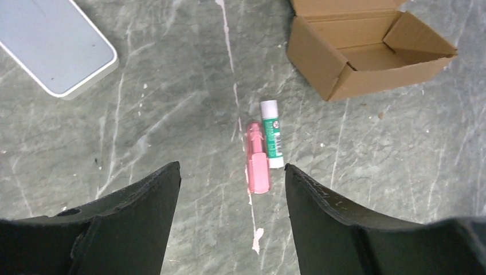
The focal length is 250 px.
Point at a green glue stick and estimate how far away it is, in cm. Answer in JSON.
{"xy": [269, 105], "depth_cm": 29.5}
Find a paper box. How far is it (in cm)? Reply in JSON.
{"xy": [365, 50], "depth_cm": 36.3}
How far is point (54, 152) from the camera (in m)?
0.235
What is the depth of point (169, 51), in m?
0.272
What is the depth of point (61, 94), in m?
0.218
